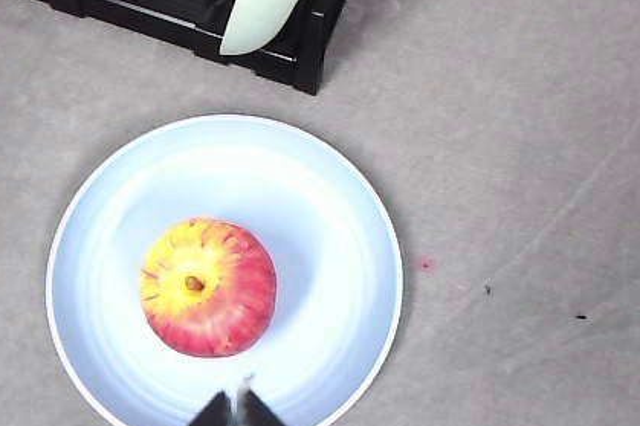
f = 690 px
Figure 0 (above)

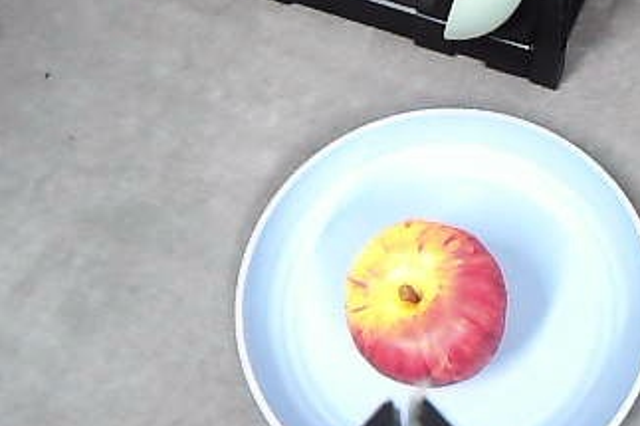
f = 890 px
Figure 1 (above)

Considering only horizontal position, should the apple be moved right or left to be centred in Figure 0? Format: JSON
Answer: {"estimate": "right"}
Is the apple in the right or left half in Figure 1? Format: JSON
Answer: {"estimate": "right"}
